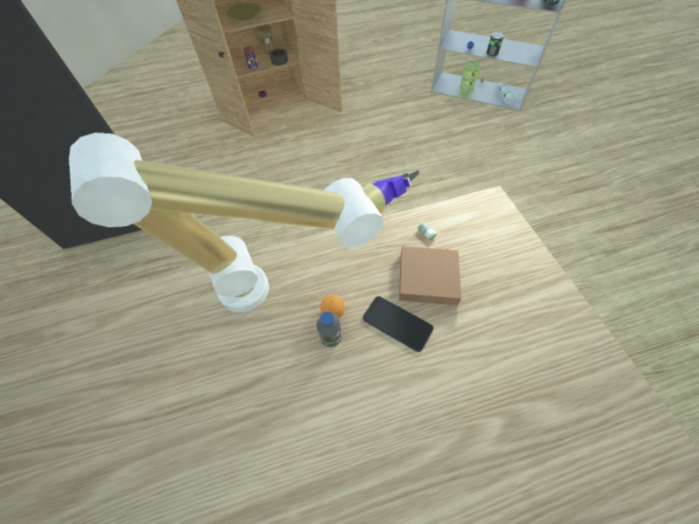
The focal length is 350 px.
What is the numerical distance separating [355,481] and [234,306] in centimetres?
46.3

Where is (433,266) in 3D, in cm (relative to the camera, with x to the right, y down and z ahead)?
(21.3, 1.2, 89.0)

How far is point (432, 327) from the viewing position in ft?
2.738

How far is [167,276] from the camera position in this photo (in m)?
0.947

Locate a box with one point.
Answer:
[430,276]

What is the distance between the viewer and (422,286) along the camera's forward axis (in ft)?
2.821

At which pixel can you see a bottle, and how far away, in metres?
(328, 329), 0.754 metres

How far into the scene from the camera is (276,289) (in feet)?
2.999

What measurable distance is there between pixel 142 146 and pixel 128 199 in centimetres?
211.5

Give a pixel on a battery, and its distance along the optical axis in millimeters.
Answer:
(426,230), 970 millimeters

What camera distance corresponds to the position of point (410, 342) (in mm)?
817

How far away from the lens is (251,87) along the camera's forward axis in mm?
2559

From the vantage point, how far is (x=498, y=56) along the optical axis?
7.085 ft

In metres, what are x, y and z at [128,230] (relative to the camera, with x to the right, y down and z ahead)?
(-1.158, -0.167, 1.853)

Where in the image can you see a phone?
[398,323]

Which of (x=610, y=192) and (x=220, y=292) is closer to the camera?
(x=220, y=292)

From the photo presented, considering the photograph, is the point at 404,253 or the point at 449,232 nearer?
the point at 404,253

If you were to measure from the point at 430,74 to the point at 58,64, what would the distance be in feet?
7.302

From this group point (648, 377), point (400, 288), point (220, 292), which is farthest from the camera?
point (648, 377)

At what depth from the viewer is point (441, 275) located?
0.875m

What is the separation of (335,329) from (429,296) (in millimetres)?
248
